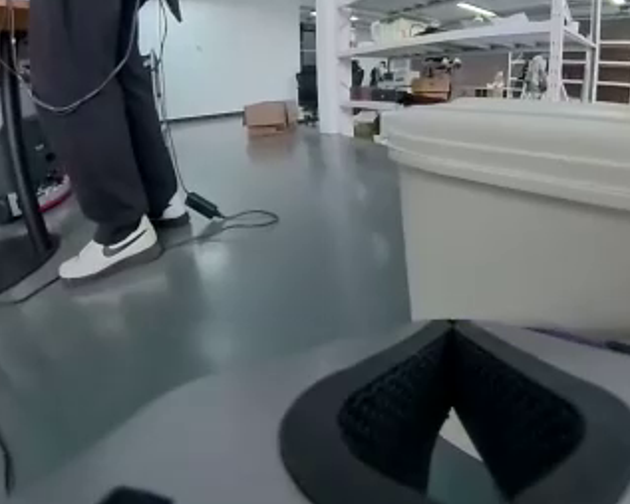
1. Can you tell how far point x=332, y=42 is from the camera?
around 218.4 cm
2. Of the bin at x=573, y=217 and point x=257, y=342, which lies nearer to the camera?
the bin at x=573, y=217
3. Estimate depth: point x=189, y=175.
around 180.2 cm
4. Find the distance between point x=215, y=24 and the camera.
around 449.5 cm
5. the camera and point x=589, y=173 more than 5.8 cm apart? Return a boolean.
true
